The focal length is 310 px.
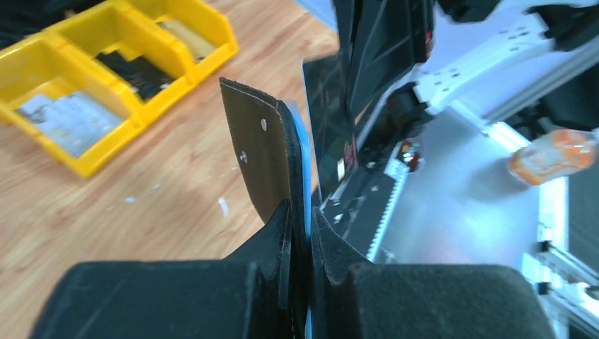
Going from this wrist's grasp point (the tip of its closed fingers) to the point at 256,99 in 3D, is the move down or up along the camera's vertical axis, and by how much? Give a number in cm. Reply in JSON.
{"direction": "up", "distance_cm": 5.4}

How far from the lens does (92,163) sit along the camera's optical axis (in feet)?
1.37

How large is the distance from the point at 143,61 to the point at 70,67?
0.388 feet

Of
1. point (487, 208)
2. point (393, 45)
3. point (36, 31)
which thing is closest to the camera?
point (393, 45)

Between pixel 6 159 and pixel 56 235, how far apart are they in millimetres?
131

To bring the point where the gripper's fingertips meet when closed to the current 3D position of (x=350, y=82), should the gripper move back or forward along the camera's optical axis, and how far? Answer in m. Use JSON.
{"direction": "forward", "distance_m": 0.052}

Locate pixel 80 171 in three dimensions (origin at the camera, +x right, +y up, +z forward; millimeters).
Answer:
(-303, 1, 408)

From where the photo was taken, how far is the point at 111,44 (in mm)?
530

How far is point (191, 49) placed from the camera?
23.13 inches

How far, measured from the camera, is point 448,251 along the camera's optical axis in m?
0.62

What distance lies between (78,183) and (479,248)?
0.75 meters

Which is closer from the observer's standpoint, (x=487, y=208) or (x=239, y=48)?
(x=239, y=48)

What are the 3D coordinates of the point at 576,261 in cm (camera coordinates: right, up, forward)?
(64.0, -21.0, 71.0)

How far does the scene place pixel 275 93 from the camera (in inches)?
24.75

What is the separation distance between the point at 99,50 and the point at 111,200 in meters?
0.27

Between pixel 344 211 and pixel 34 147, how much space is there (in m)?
0.49

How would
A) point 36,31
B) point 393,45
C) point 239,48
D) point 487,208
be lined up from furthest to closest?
point 487,208
point 239,48
point 36,31
point 393,45

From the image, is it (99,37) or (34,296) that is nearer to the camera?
(34,296)

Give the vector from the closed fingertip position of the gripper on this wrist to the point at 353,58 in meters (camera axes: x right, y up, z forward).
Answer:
(0.033, 0.094, 0.051)

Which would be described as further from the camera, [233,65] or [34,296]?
[233,65]

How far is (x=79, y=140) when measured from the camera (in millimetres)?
446

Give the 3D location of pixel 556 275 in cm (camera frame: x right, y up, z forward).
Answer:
(58.5, -23.8, 69.9)

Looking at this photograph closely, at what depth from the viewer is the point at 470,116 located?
83.7 centimetres

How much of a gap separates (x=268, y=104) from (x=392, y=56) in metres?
0.13

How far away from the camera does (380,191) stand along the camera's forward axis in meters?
0.62

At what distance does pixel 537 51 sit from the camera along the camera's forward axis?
45.0 centimetres

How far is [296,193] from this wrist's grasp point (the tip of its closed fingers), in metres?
0.04
